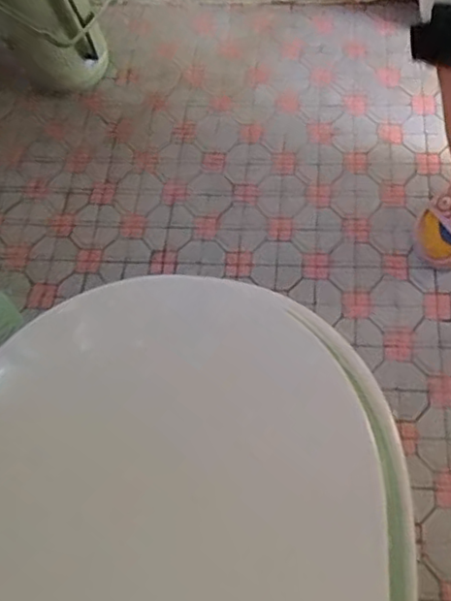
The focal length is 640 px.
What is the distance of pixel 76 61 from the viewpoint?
3.565 feet

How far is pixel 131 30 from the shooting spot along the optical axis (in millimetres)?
1181

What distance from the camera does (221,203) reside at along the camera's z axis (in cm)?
104.5

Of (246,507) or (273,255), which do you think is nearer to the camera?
(246,507)

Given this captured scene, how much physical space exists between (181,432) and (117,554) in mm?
95

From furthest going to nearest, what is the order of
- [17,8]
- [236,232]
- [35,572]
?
[236,232]
[17,8]
[35,572]

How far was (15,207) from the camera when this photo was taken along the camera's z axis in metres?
1.08

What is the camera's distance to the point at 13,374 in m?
0.55

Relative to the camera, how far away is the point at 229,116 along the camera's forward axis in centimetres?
108.9

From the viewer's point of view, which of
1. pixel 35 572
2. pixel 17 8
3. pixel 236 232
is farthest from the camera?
pixel 236 232

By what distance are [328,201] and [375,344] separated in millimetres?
241

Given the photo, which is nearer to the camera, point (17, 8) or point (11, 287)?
point (17, 8)

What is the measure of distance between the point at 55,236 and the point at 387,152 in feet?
1.82

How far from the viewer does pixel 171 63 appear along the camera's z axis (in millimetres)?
1147

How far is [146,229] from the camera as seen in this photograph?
1.05m

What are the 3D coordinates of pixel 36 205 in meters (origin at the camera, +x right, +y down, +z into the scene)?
(-0.308, -0.161, 1.079)

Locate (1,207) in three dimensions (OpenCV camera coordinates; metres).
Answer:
(-0.361, -0.157, 1.075)

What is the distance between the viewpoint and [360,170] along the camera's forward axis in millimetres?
1023

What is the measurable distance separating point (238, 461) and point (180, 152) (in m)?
0.65

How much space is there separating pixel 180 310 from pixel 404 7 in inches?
32.98

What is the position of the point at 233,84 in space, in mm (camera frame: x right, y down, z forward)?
(12, -389, 1110)

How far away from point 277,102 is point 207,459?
720 mm
